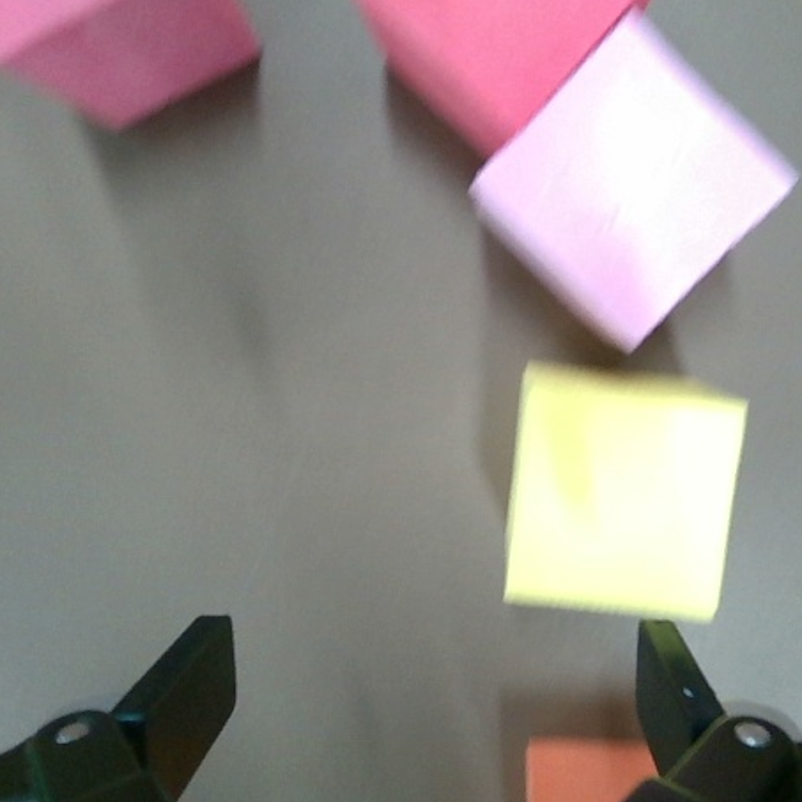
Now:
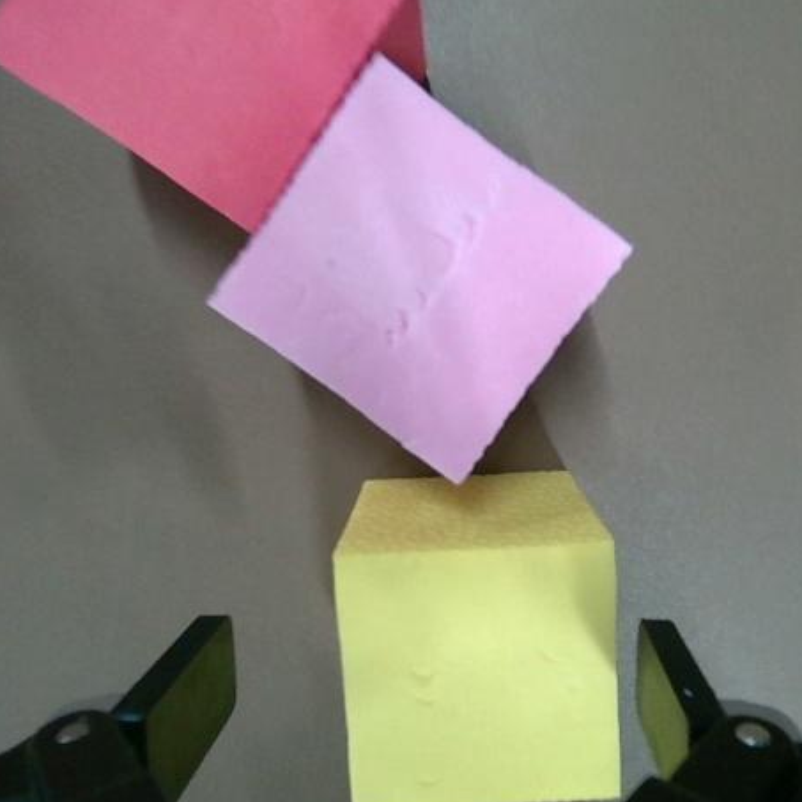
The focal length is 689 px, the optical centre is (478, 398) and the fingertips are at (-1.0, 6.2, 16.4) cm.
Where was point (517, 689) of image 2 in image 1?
[650, 516]
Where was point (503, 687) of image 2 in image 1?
[639, 512]
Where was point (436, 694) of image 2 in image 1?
[585, 509]
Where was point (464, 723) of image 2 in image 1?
[604, 535]
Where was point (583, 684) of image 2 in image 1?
[702, 520]
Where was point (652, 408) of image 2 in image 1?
[769, 344]
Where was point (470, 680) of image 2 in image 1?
[614, 502]
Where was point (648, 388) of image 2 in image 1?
[769, 327]
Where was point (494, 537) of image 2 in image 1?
[650, 395]
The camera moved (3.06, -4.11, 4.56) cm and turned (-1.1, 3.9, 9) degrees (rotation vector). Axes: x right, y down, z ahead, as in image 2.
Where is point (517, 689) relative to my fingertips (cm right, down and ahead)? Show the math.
In image 1: (650, 516)
Lens distortion: small
Corrected for the turn = (650, 516) rotated by (1.1, -3.9, -9) degrees = (616, 477)
Parallax in y = 477 - 689 = -212 px
Pixels from centre = 477 - 398 = 79 px
Depth = (focal length × move down - pixels from centre × move ahead) / parallax = (689 × (-4.11) - 79 × 4.56) / (-212) = (-2831.79 - 360.24) / (-212) = -3192.03 / (-212) = 15.1 cm
Right of the camera = (x - centre x) × depth / focal length = (517 - 478) × 15.1 / 689 = 0.9 cm
Down from the camera = (y - centre y) × depth / focal length = (689 - 398) × 15.1 / 689 = 6.4 cm
Offset = (right, down, depth) - fingertips = (0.9, 6.4, 15.1) - (-1.0, 6.2, 16.4) = (1.9, 0.2, -1.3) cm
Would the fingertips close on that exact spot? yes
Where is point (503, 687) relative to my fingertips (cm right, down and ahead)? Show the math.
In image 1: (639, 512)
Lens distortion: small
Corrected for the turn = (639, 512) rotated by (1.1, -3.9, -9) degrees = (605, 475)
Parallax in y = 475 - 687 = -212 px
Pixels from centre = 475 - 398 = 77 px
Depth = (focal length × move down - pixels from centre × move ahead) / parallax = (689 × (-4.11) - 77 × 4.56) / (-212) = (-2831.79 - 351.12) / (-212) = -3182.91 / (-212) = 15.0 cm
Right of the camera = (x - centre x) × depth / focal length = (503 - 478) × 15.0 / 689 = 0.5 cm
Down from the camera = (y - centre y) × depth / focal length = (687 - 398) × 15.0 / 689 = 6.3 cm
Offset = (right, down, depth) - fingertips = (0.5, 6.3, 15.0) - (-1.0, 6.2, 16.4) = (1.5, 0.1, -1.4) cm
Would the fingertips close on that exact spot? yes
